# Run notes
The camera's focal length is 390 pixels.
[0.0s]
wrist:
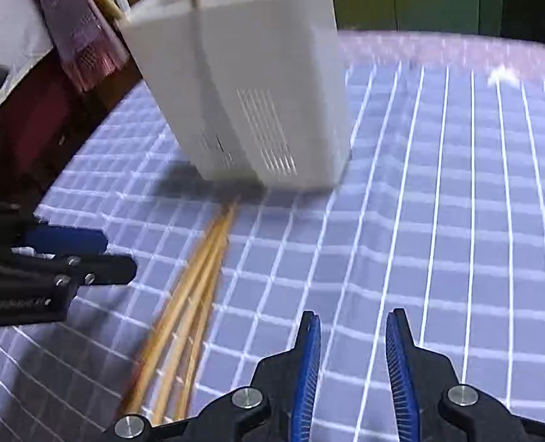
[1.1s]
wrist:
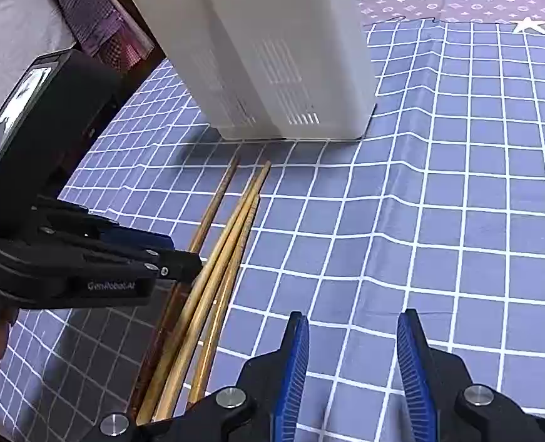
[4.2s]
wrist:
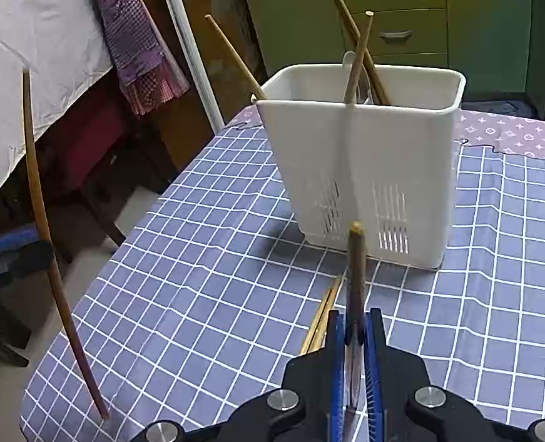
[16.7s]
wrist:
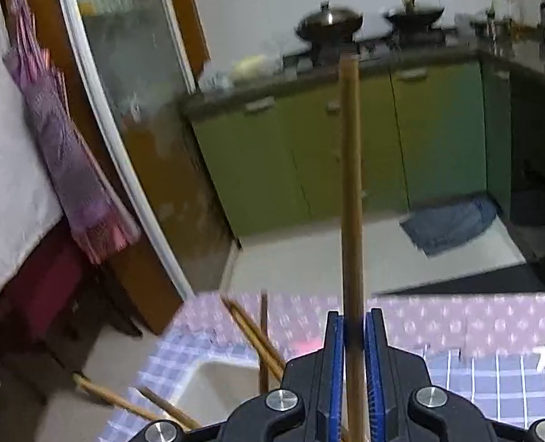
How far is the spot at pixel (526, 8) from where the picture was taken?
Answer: Along the camera's viewing axis, the spot at pixel (526, 8) is 145.0 cm out.
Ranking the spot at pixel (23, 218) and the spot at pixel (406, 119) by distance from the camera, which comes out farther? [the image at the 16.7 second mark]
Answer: Of the spot at pixel (23, 218) and the spot at pixel (406, 119), the more remote from the camera is the spot at pixel (406, 119).
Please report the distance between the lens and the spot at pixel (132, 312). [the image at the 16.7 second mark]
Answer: The spot at pixel (132, 312) lies at roughly 163.4 cm from the camera.
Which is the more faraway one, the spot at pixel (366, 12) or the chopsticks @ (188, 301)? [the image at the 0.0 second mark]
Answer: Between the spot at pixel (366, 12) and the chopsticks @ (188, 301), the object deeper in the scene is the spot at pixel (366, 12).
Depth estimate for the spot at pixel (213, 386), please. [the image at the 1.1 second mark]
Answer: The spot at pixel (213, 386) sits 20.3 cm from the camera.
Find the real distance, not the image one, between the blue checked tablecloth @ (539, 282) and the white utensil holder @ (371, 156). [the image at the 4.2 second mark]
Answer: In the real scene, the blue checked tablecloth @ (539, 282) and the white utensil holder @ (371, 156) are separated by 18.3 cm, point to point.
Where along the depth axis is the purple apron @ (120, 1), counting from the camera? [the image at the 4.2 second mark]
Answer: The estimated depth of the purple apron @ (120, 1) from the camera is 103.2 cm.
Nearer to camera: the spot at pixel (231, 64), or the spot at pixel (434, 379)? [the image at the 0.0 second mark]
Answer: The nearer to the camera, of the spot at pixel (231, 64) and the spot at pixel (434, 379), is the spot at pixel (434, 379).
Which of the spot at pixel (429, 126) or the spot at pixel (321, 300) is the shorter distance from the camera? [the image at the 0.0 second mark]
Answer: Of the spot at pixel (321, 300) and the spot at pixel (429, 126), the one nearer the lens is the spot at pixel (321, 300).
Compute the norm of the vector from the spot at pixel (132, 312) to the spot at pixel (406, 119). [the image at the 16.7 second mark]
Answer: From the spot at pixel (132, 312) to the spot at pixel (406, 119) it is 147.1 cm.
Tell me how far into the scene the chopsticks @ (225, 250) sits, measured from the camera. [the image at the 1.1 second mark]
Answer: The chopsticks @ (225, 250) has a depth from the camera of 25.5 cm.
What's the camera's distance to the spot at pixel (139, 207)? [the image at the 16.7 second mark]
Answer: Relative to the camera, the spot at pixel (139, 207) sits at a depth of 121.0 cm.
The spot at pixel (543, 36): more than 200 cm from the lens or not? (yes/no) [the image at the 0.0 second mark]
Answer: no
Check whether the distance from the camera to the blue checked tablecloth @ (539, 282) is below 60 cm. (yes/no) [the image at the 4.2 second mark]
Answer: yes
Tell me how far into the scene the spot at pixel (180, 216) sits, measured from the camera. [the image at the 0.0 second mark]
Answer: The spot at pixel (180, 216) has a depth from the camera of 32.0 cm.
